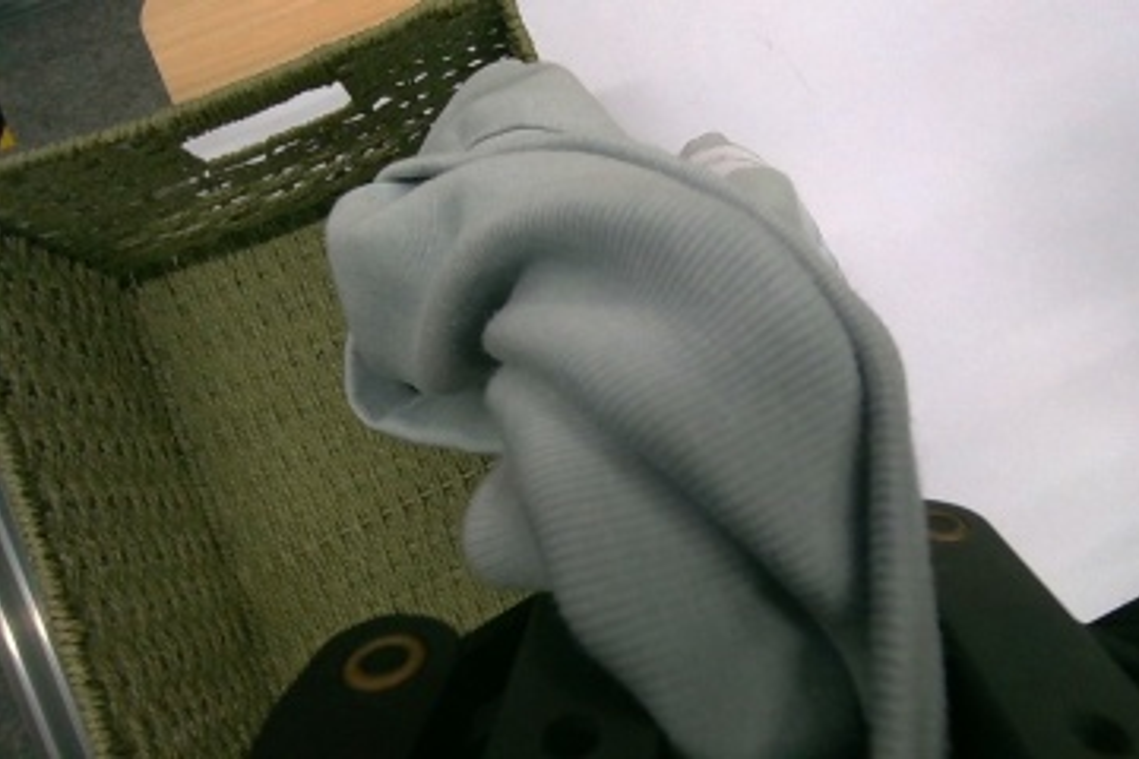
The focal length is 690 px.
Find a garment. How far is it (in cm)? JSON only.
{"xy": [615, 327], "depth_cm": 6.8}
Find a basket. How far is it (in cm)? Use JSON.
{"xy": [235, 526], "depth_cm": 37.1}
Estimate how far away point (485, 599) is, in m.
0.373
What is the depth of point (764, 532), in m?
0.063
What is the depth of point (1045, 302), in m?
0.420
